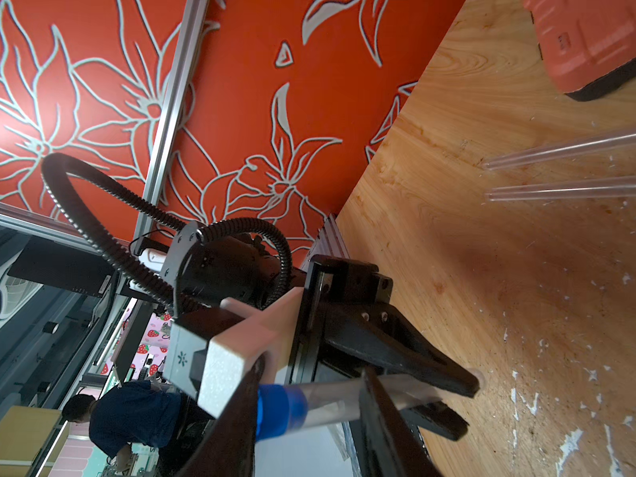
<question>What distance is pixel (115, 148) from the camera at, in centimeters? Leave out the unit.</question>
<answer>57.8</answer>
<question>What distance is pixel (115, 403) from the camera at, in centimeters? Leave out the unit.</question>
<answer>176.5</answer>
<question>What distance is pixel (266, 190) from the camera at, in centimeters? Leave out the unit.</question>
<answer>66.9</answer>
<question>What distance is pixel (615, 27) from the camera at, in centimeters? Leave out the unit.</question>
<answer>20.5</answer>
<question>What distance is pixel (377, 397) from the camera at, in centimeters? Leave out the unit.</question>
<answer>8.2</answer>
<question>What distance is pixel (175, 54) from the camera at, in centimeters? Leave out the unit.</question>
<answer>47.7</answer>
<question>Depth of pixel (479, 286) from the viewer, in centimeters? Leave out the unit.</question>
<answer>28.1</answer>
